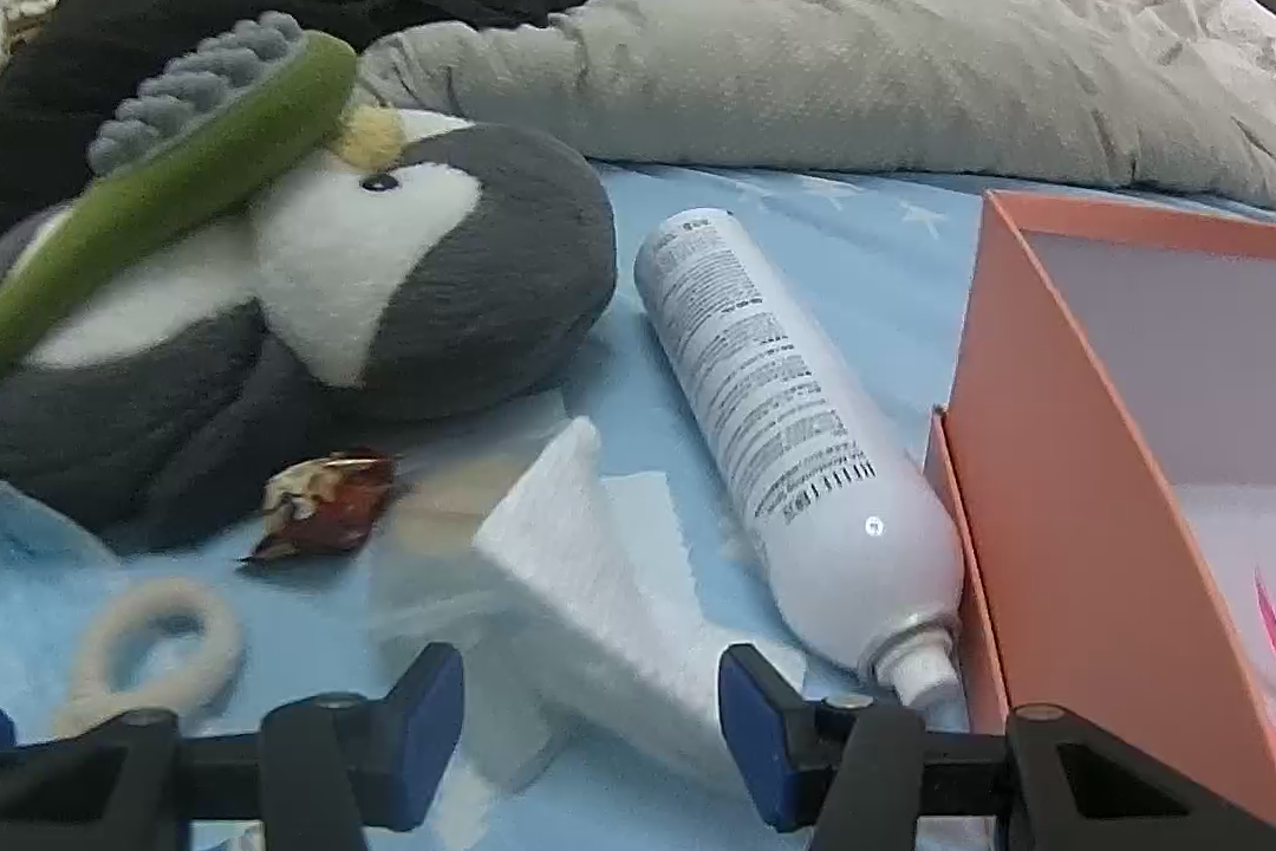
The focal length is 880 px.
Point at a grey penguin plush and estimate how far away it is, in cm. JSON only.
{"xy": [364, 291], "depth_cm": 29.4}
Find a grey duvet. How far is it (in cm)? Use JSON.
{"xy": [872, 66], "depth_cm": 46.5}
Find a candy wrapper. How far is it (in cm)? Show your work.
Position in the image: (329, 504)
Edges: (311, 459), (328, 558)
Size in the image = √((328 − 311)² + (558 − 459)²) = 100 px
Actual size ≈ 3.5 cm
Depth = focal length × actual size / size in the image = 880 × 3.5 / 100 = 30.8 cm
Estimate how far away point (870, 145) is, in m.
0.487
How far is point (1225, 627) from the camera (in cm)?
11.1
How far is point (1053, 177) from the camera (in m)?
0.482
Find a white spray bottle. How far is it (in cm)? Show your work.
Position in the image: (789, 433)
Edges: (733, 515), (898, 432)
Size in the image = √((898 − 733)² + (515 − 432)²) = 185 px
Actual size ≈ 5.9 cm
Depth = focal length × actual size / size in the image = 880 × 5.9 / 185 = 28.1 cm
